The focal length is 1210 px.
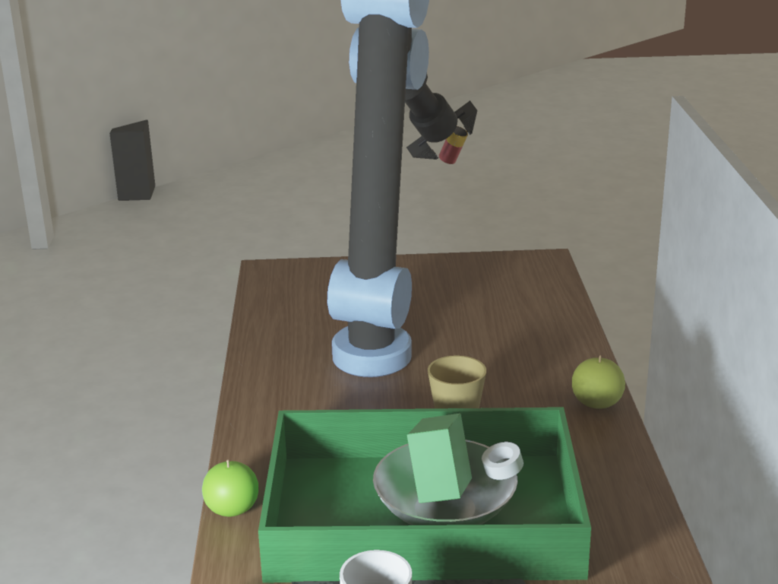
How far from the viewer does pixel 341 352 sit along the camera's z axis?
1844 mm

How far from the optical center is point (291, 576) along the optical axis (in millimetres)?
1413

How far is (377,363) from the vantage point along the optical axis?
1.827 meters

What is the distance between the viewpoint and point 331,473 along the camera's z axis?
1610 mm

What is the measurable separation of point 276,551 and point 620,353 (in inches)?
76.65

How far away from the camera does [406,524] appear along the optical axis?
1.508m

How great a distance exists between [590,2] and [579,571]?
464.5cm

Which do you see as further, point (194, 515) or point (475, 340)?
point (194, 515)

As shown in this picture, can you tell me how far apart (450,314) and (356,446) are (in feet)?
1.475

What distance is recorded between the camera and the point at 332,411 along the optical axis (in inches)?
63.48

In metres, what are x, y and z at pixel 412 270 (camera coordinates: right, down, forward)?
(0.042, -0.039, 2.180)

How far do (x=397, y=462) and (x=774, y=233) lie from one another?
1.978 feet

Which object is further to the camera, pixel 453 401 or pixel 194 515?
pixel 194 515

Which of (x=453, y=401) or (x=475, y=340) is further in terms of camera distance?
(x=475, y=340)

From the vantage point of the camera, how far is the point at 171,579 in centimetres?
240.7

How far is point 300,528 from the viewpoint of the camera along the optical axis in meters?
1.386

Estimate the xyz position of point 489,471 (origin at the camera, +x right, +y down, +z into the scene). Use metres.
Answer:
(0.126, 0.224, 1.512)

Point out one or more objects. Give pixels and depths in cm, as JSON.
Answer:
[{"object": "box", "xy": [439, 458], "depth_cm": 146.9}, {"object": "cup", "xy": [456, 382], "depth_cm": 174.2}]
